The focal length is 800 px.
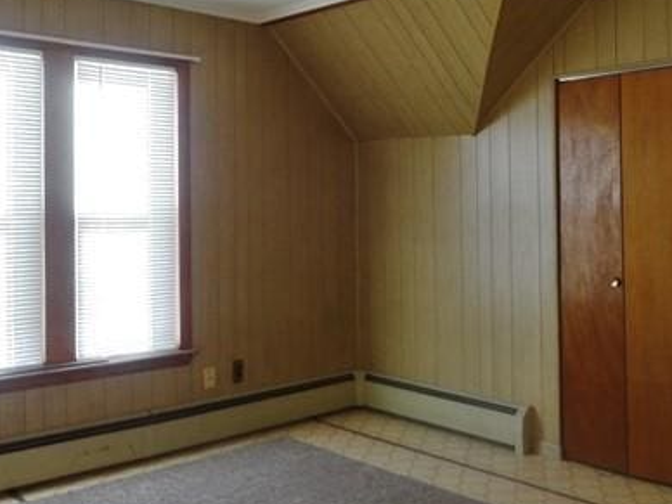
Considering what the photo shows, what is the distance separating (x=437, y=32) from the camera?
3946 millimetres

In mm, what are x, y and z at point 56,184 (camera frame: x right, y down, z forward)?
(-1340, -324, 3803)

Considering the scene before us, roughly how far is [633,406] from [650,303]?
50 centimetres

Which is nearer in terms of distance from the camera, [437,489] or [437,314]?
[437,489]

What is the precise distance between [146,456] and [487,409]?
1833mm

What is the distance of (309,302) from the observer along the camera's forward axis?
496cm

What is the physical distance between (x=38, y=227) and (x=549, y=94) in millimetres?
2619

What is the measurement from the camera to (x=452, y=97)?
14.1 feet

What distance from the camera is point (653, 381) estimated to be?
151 inches

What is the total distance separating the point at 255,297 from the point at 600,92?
2.18 metres

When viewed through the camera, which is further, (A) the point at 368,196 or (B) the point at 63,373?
(A) the point at 368,196

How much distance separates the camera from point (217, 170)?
14.6ft

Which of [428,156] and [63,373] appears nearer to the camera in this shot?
[63,373]

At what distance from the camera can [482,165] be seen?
4.46m

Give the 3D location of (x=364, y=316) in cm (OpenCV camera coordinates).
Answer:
(18, 41, 523)

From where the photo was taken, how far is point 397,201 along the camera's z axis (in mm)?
4954

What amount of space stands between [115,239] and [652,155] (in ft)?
8.67

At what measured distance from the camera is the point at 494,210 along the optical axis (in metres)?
4.42

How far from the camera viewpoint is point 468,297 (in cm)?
461

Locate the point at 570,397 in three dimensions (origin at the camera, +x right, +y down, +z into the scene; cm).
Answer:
(118, 73, 415)

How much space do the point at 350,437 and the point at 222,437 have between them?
713 millimetres
